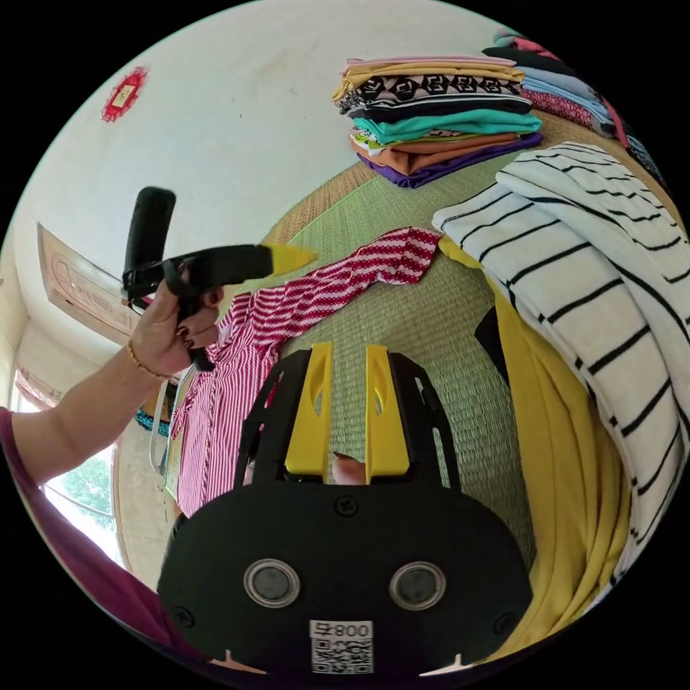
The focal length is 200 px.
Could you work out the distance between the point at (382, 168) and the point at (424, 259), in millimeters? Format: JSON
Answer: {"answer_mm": 347}
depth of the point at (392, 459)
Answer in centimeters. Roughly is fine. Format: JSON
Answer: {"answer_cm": 6}
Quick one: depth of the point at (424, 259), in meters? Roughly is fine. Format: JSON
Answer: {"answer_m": 0.19}
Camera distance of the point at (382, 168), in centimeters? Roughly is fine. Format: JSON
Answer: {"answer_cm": 34}
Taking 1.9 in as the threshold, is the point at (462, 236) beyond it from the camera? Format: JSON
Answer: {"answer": true}
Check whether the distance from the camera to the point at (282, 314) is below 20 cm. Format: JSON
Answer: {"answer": false}
